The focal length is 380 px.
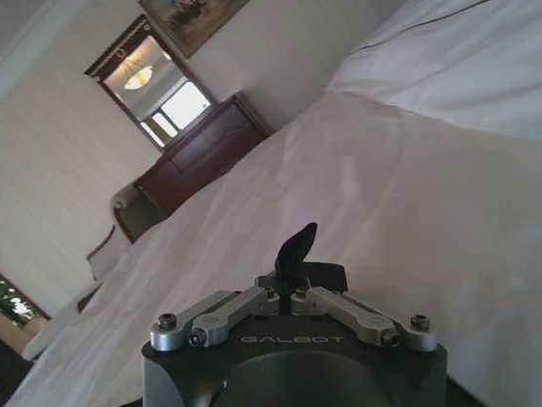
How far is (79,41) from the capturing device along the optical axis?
321.5 cm

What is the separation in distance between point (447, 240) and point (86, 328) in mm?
973

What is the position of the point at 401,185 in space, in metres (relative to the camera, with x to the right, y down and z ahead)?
(0.140, -0.019, 0.410)

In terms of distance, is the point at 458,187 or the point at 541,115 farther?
the point at 458,187

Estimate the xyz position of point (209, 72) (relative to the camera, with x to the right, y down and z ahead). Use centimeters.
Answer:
(-54.3, -115.5, 329.6)

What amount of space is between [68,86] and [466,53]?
3663mm

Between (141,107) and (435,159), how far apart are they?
3.37 metres

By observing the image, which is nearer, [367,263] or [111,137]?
[367,263]

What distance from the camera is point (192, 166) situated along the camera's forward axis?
3.11 m

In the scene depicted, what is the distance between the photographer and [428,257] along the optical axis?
0.29 meters

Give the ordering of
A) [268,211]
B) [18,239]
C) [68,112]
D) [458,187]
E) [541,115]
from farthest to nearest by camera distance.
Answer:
[18,239] → [68,112] → [268,211] → [458,187] → [541,115]

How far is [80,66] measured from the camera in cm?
328.0

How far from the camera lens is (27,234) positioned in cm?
379.9

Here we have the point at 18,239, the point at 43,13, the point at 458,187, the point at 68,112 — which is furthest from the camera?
the point at 18,239

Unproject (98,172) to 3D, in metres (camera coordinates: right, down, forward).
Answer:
(-1.664, -0.302, 3.587)

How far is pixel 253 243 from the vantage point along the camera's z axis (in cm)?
60.1

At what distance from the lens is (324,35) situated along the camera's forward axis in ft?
10.45

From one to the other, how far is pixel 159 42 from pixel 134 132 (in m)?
0.83

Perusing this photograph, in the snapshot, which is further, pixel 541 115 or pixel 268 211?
pixel 268 211

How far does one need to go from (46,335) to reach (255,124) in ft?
8.59

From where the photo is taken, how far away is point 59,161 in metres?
3.56

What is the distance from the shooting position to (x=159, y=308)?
66.9 centimetres

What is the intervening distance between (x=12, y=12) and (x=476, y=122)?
356.5cm
